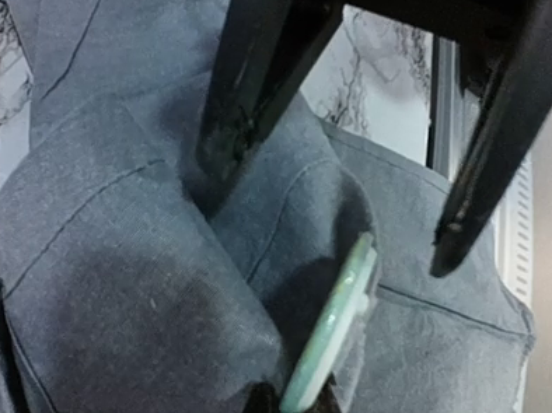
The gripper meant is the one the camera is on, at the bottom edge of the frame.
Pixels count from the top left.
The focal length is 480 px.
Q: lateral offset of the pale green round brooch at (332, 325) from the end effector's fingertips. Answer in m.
Right: 0.008 m
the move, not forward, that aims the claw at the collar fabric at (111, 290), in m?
Left: 0.040 m, then up: 0.019 m
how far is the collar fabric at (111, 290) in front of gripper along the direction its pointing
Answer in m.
0.014 m
